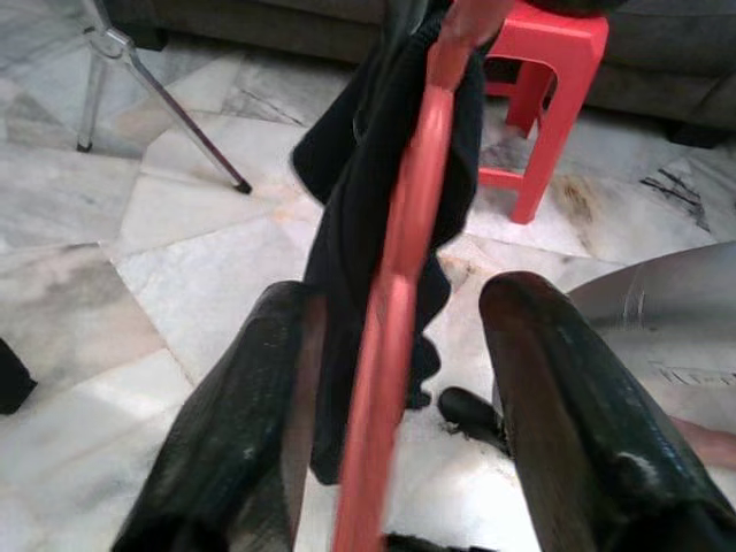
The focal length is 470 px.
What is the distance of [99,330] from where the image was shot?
2.699ft

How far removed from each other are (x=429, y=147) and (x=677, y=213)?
124.6cm

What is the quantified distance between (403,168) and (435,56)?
3.1 centimetres

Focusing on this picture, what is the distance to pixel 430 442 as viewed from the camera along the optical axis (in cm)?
77.8

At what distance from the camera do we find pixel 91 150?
1.031 metres

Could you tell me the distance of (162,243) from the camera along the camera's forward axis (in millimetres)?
926

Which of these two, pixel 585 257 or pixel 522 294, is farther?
pixel 585 257

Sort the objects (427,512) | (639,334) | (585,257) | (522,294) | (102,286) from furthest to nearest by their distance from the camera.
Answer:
(585,257)
(102,286)
(427,512)
(639,334)
(522,294)

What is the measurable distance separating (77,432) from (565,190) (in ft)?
3.676

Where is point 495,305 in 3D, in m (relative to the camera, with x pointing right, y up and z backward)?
(0.026, -0.007, -0.098)

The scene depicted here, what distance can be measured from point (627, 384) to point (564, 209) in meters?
1.126

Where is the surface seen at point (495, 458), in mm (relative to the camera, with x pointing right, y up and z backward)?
(205, -309, -771)

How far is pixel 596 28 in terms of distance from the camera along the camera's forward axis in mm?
750

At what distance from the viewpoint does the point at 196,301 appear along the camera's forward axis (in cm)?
86.8

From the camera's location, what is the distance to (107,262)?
893mm

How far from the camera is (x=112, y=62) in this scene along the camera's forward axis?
803mm

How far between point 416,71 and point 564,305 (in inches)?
3.37

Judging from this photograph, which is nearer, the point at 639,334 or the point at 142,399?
the point at 639,334

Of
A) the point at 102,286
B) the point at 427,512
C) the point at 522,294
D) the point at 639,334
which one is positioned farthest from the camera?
the point at 102,286

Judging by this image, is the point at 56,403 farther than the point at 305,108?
No

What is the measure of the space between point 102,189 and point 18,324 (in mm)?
321

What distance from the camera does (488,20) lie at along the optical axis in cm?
10.8

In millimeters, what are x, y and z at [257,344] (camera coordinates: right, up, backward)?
(-17, -11, -70)
